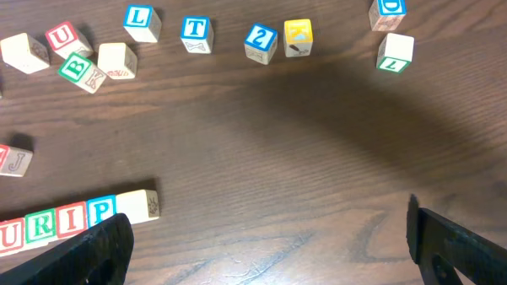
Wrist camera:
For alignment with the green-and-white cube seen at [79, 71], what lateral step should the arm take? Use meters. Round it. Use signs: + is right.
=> -0.21
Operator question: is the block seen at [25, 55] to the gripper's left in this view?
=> yes
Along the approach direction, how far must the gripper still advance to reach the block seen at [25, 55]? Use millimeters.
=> 249
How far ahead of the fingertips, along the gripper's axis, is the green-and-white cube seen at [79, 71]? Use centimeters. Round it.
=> 23
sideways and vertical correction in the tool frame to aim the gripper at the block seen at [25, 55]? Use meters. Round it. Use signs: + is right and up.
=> [-0.28, 0.03]
